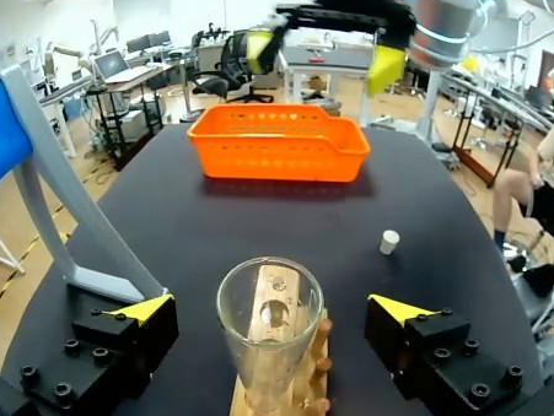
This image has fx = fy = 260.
What's the depth of the spot at pixel [149, 173] in this frame?
Options: 25.4 centimetres | 46.2 centimetres | 7.7 centimetres | 14.0 centimetres
46.2 centimetres

What depth would a depth sensor at the camera report for the spot at pixel [456, 50]?
Options: 14.1 centimetres | 7.3 centimetres | 27.3 centimetres
27.3 centimetres

Taking the spot at pixel [386, 387] as the reference, how far behind it is the spot at pixel [272, 80] in depth?
Options: 165.8 centimetres | 82.9 centimetres | 41.4 centimetres | 331.7 centimetres
331.7 centimetres

How much is the distance from the spot at pixel [272, 80] to the spot at pixel [386, 387]?
Options: 1215.9 centimetres | 688.6 centimetres | 390.0 centimetres
390.0 centimetres

